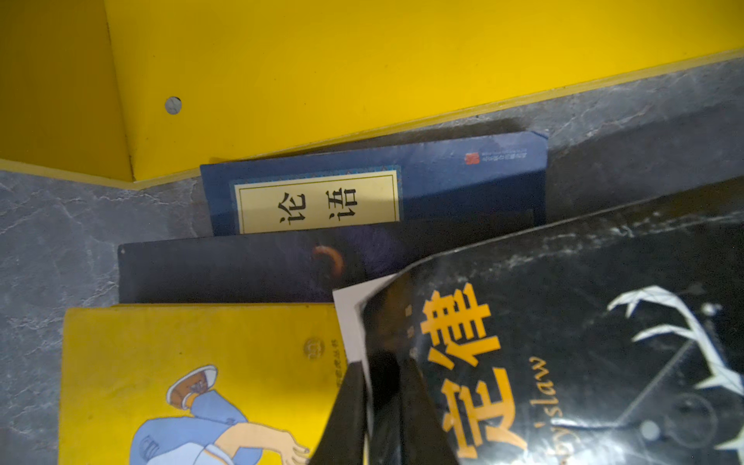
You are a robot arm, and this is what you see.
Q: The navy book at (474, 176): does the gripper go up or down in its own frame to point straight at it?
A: up
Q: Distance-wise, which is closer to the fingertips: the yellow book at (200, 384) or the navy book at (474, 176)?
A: the yellow book
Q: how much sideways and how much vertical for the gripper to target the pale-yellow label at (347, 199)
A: 1.5 cm to the left, 3.9 cm up
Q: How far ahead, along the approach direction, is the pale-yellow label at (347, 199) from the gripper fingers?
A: 6.6 cm
